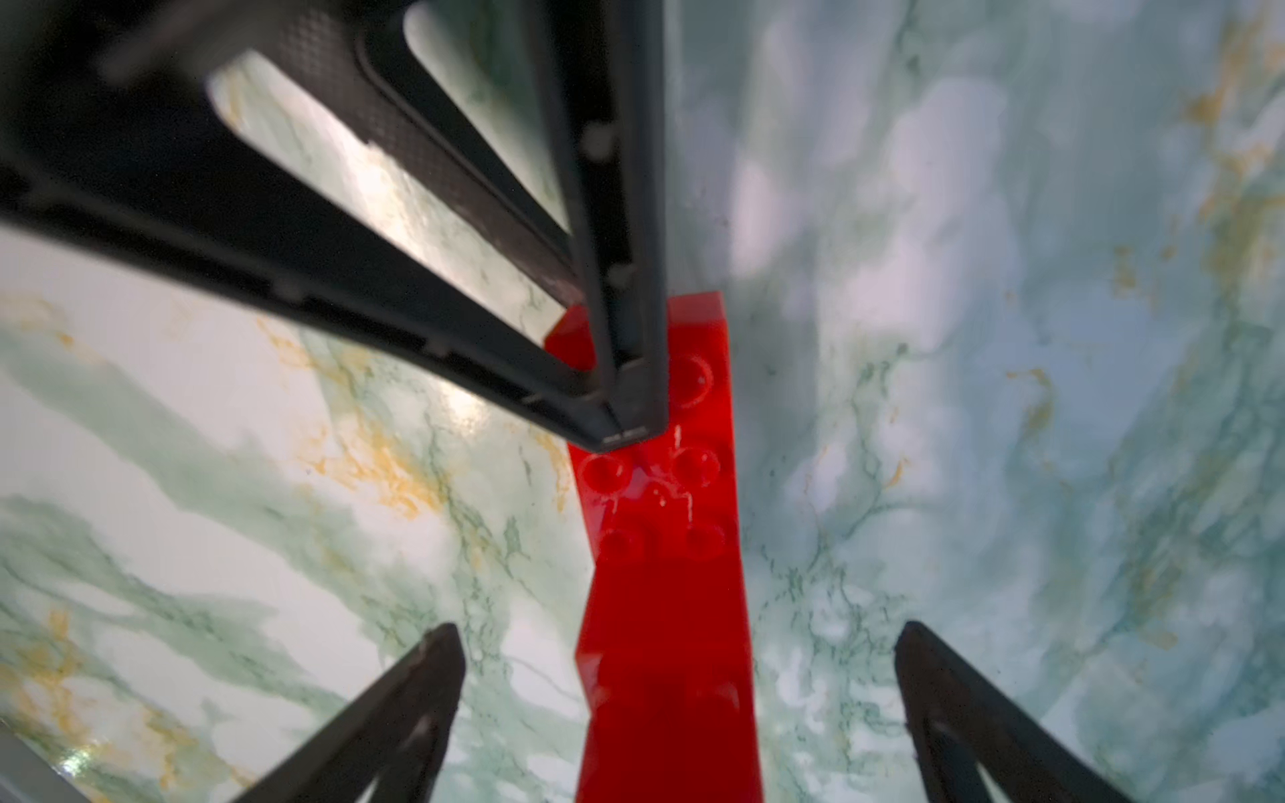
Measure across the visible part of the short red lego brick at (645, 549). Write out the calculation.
Physical size ≈ 2.8 cm
Opposite edges: (592, 551), (739, 547)
Size in pixels = √((739 − 592)² + (551 − 547)²) = 147 px
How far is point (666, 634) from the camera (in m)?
0.078
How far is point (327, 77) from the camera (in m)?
0.067
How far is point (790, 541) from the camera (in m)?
0.143
